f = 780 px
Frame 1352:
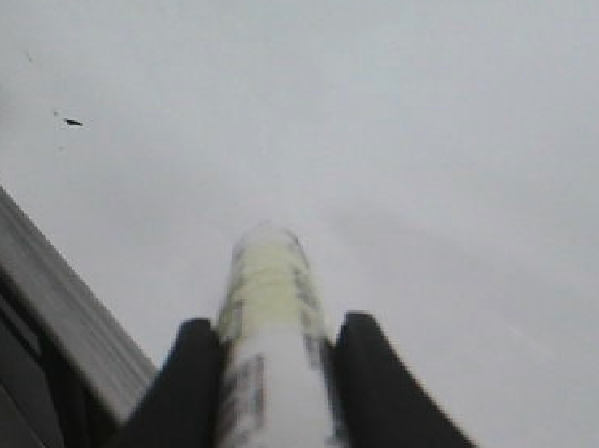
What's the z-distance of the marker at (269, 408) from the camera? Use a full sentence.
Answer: The range from the camera to the marker at (269, 408) is 8.9 cm.
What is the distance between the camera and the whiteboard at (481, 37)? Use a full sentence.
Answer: The depth of the whiteboard at (481, 37) is 24.1 cm.
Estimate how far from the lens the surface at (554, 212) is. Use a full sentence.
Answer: The distance between the lens and the surface at (554, 212) is 21.5 cm.
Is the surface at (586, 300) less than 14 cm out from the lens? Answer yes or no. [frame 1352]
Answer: No.
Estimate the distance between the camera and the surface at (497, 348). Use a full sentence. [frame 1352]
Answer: The camera is separated from the surface at (497, 348) by 20.9 cm.
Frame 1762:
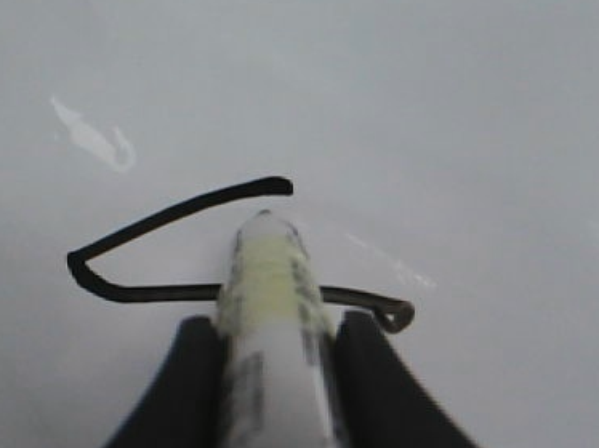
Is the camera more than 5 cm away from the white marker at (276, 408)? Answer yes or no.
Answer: Yes.
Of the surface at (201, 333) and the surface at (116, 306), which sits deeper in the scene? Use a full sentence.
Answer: Measured from the camera, the farther of the surface at (201, 333) and the surface at (116, 306) is the surface at (116, 306).
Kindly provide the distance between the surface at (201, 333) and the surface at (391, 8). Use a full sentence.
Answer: The real-world distance between the surface at (201, 333) and the surface at (391, 8) is approximately 11.5 cm.
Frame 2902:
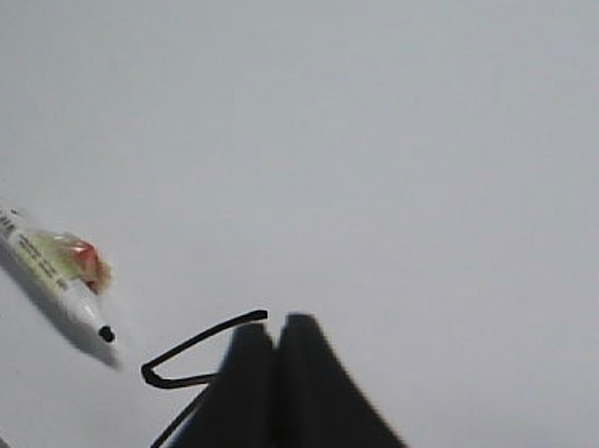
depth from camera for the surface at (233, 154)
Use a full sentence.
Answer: The surface at (233, 154) appears at a camera distance of 39.9 cm.
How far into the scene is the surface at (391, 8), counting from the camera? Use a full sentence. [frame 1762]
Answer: The surface at (391, 8) lies at roughly 19.3 cm from the camera.
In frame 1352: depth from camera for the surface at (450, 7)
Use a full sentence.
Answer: The camera is separated from the surface at (450, 7) by 24.9 cm.
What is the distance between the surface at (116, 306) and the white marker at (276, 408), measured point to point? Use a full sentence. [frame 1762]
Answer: The surface at (116, 306) and the white marker at (276, 408) are 13.1 cm apart.
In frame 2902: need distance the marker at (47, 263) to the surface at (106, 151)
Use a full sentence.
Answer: Going straight from the marker at (47, 263) to the surface at (106, 151) covers 8.7 cm.
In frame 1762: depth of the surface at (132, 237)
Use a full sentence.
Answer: Measured from the camera, the surface at (132, 237) is 20.7 cm away.
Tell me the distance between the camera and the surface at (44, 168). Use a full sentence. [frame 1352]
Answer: The camera sees the surface at (44, 168) at a depth of 28.5 cm.
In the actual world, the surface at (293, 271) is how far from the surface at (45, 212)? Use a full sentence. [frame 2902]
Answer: The Euclidean distance from the surface at (293, 271) to the surface at (45, 212) measures 16.4 cm.
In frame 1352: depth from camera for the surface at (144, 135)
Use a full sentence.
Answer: The distance between the lens and the surface at (144, 135) is 26.8 cm.
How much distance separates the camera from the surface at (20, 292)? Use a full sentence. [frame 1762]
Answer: The camera is separated from the surface at (20, 292) by 21.4 cm.
